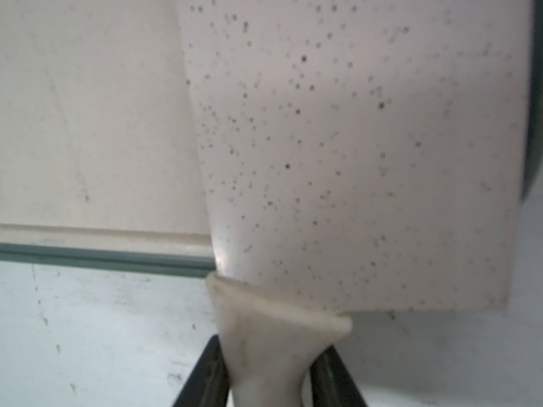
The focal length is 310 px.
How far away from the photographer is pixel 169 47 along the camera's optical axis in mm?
75

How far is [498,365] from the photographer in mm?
91

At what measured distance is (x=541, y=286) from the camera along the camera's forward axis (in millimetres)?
81

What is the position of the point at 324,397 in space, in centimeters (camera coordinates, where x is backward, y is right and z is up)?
(-7.9, 1.2, -4.3)

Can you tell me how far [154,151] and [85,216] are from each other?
3.4cm

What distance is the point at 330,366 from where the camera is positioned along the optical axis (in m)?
0.08

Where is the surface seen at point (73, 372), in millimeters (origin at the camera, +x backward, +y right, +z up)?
(-126, -79, -62)

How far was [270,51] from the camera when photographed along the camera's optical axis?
67 mm

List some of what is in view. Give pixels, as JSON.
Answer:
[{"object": "cream knife", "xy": [354, 115]}]

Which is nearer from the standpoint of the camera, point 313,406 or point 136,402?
point 313,406

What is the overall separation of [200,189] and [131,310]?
0.171ft

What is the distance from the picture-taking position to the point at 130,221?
0.312 feet

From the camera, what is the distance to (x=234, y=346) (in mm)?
78

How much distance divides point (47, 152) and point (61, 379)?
0.09 metres

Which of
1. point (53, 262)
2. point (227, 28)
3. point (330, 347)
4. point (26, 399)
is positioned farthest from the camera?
point (26, 399)

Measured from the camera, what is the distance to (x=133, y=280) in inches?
4.09

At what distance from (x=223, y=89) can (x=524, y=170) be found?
70mm

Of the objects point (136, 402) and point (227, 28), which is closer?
point (227, 28)
